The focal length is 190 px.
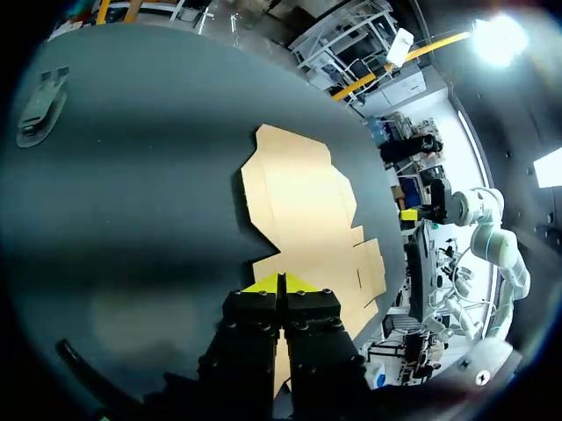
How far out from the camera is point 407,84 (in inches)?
100.87

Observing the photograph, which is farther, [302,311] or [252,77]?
[252,77]

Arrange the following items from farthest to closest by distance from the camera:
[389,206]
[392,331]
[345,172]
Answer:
[392,331], [389,206], [345,172]

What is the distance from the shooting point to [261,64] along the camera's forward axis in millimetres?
318

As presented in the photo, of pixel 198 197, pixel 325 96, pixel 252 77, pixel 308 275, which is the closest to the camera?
pixel 198 197

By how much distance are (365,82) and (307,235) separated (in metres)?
1.003

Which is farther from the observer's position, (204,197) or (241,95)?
(241,95)

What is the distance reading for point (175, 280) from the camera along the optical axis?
136mm

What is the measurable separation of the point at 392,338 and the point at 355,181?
218.1cm

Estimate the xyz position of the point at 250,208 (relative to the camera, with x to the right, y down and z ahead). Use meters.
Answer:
(-0.035, 0.002, 0.204)

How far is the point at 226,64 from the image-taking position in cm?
24.8

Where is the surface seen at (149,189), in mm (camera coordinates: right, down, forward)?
(-124, -15, 141)

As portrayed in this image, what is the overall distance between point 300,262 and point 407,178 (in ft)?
14.331

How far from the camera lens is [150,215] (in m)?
0.136

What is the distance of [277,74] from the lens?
1.141 feet

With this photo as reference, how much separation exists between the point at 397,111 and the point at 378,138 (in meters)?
1.202

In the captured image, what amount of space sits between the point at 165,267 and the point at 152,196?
0.216ft

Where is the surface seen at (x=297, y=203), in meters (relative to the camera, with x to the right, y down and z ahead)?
(0.021, -0.003, 0.264)

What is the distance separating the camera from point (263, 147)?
24.8 cm

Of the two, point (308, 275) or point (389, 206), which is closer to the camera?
point (308, 275)

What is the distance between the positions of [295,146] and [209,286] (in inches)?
9.57

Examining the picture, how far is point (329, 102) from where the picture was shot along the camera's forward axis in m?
0.497

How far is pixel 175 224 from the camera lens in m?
0.151
